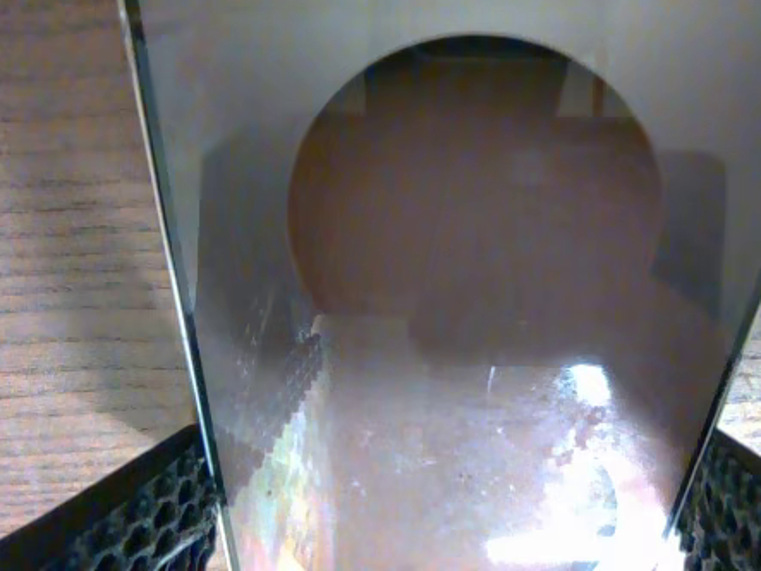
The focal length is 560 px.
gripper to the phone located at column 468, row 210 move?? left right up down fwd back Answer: 0.3 centimeters right; 4.4 centimeters up; 0.2 centimeters forward
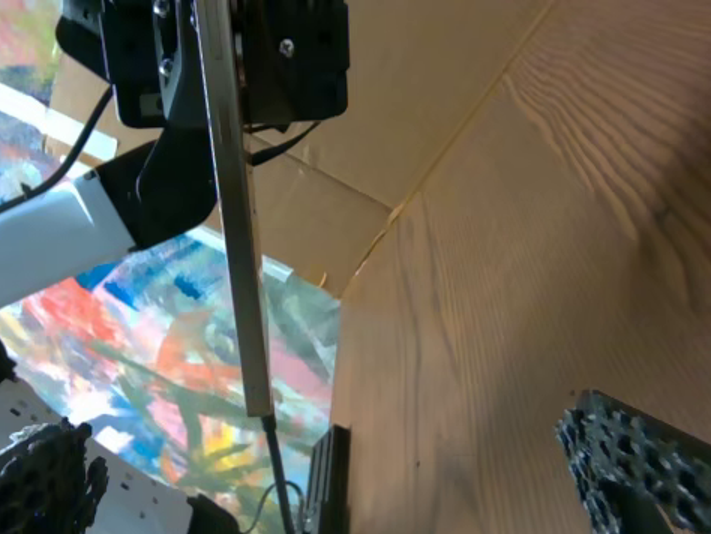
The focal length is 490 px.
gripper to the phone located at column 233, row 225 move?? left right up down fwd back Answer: 2.1 centimeters left; 2.5 centimeters up; 5.8 centimeters forward
